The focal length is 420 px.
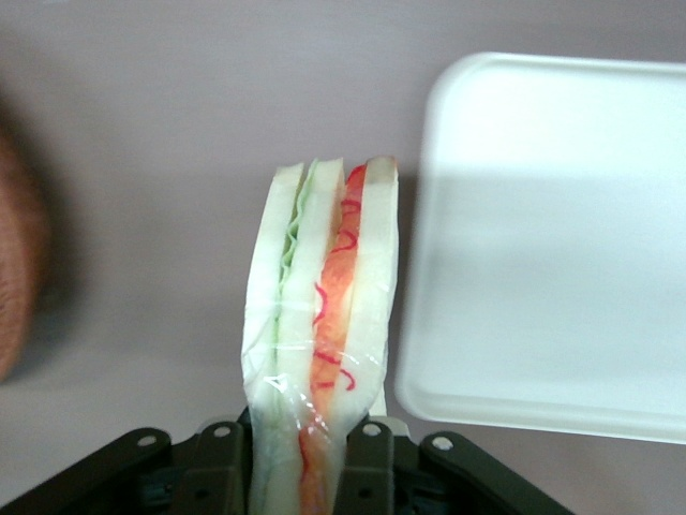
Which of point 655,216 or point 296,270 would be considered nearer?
point 296,270

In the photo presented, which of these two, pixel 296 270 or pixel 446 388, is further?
pixel 446 388

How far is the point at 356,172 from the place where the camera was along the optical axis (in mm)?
177

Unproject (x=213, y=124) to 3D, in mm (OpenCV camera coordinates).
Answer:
(-89, -93, 278)

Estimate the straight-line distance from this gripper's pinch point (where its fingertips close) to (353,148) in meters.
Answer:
0.173

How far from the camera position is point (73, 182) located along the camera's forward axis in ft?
0.971

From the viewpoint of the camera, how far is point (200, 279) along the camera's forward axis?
318mm

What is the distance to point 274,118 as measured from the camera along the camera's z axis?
0.274 metres

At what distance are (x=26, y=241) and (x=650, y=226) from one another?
407mm

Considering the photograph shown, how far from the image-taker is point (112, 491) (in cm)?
9.3

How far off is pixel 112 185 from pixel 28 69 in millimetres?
86

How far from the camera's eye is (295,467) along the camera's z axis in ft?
0.368

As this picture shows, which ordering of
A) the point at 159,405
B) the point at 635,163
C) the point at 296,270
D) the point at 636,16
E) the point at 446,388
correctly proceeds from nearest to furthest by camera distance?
1. the point at 296,270
2. the point at 636,16
3. the point at 635,163
4. the point at 446,388
5. the point at 159,405

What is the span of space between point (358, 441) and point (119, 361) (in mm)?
308

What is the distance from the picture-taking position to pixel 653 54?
24.7 cm

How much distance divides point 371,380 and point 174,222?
0.763ft

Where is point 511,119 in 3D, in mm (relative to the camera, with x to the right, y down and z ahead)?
(105, -91, 262)

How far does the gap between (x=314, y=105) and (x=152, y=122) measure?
0.364ft

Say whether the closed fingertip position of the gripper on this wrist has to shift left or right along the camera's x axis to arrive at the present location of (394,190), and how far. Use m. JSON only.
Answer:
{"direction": "right", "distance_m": 0.032}

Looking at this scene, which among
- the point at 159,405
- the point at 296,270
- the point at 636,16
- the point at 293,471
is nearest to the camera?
the point at 293,471

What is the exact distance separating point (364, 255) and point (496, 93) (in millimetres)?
175

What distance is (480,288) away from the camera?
0.301 metres

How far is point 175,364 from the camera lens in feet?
1.133

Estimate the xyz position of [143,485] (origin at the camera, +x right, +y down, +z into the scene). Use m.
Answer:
(-0.049, 0.054, 0.100)

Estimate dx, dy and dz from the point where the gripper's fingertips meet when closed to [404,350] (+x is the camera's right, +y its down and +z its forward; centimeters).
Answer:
(5.7, 1.5, 15.6)

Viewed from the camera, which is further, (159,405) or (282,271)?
(159,405)

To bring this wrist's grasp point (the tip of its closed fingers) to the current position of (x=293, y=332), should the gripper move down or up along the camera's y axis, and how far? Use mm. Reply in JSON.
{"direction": "up", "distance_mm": 31}
